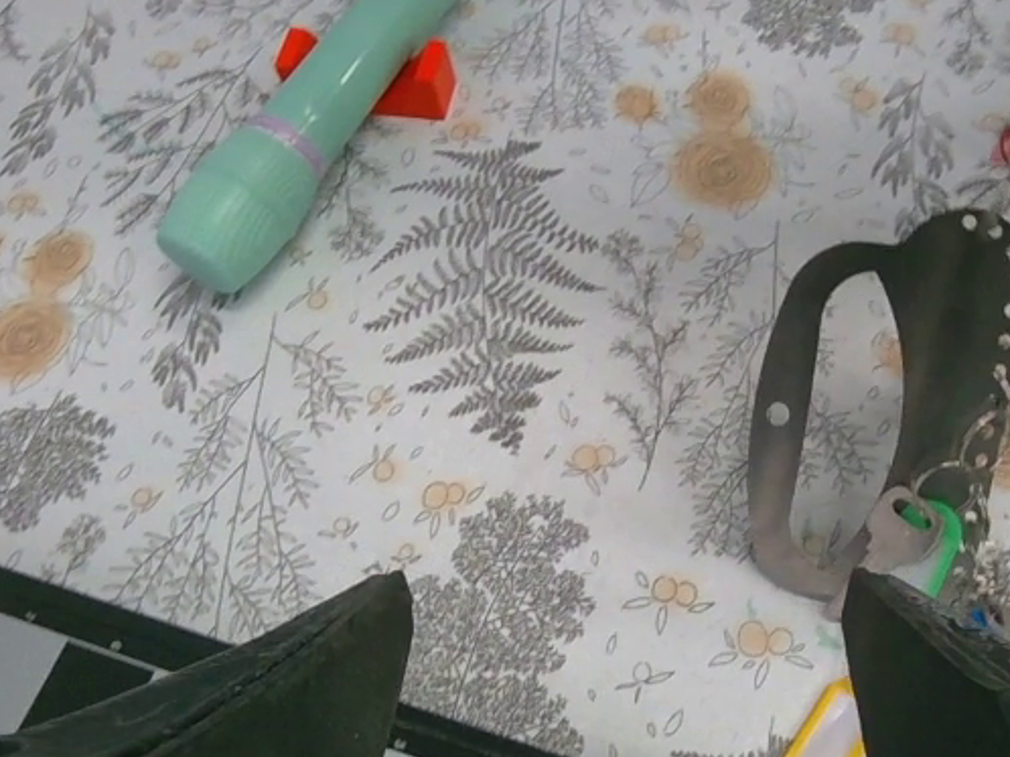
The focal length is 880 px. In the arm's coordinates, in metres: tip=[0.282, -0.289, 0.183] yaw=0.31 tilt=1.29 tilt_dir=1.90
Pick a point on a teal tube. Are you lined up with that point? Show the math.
Teal tube: pixel (246, 195)
Where the gripper would land if it went straight down: (651, 735)
Error right in the picture: about -0.161 m
Error up in the picture: about 0.204 m
Picture right, in the arm's axes = (cos(yaw), sin(yaw)) = (cos(0.31), sin(0.31)) = (0.952, 0.305)
Picture up, in the arm's axes = (-sin(yaw), cos(yaw)) = (-0.305, 0.952)
Move = error right * picture right + error up * picture up = -0.161 * (0.952, 0.305) + 0.204 * (-0.305, 0.952) = (-0.215, 0.145) m
New position = tip + move = (0.282, -0.289) + (-0.215, 0.145) = (0.067, -0.144) m
Distance to move = sqrt((-0.215)^2 + 0.145^2) = 0.259 m
Lined up (within 0.02 m)? 0.259 >= 0.02, so no
